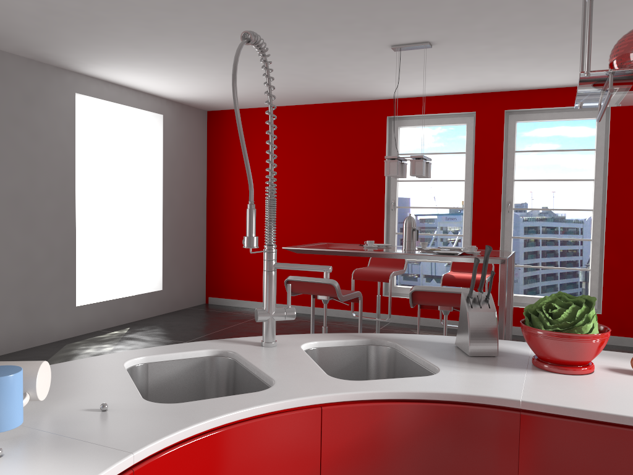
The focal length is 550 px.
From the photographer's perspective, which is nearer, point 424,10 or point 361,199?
point 424,10

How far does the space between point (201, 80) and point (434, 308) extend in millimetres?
3431

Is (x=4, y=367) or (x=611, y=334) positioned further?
(x=611, y=334)

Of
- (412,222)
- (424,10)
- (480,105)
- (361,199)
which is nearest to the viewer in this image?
(424,10)

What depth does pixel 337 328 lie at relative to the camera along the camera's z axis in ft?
19.8

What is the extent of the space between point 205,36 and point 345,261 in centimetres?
330

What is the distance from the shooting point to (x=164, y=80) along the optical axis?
5.61m

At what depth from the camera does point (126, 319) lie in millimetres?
6106

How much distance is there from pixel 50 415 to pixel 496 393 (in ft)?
3.20

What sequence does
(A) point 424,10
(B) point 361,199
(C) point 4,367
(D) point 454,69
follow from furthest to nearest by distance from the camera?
(B) point 361,199 → (D) point 454,69 → (A) point 424,10 → (C) point 4,367

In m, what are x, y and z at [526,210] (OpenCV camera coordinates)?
(2.26, -0.29, 5.91)

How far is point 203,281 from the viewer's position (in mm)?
7414

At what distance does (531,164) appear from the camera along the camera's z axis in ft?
19.3

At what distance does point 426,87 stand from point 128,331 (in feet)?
13.2

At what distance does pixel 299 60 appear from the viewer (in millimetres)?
4794

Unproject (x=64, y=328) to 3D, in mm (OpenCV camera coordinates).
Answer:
(-2453, 882, 5339)

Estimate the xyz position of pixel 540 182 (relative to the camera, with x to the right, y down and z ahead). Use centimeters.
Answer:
(239, -58, 585)

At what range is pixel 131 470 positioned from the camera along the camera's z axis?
3.08ft

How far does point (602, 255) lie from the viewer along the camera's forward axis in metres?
5.64

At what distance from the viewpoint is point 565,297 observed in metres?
1.54

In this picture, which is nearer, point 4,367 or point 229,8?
point 4,367

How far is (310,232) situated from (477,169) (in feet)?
6.97

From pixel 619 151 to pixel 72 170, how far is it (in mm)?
5390
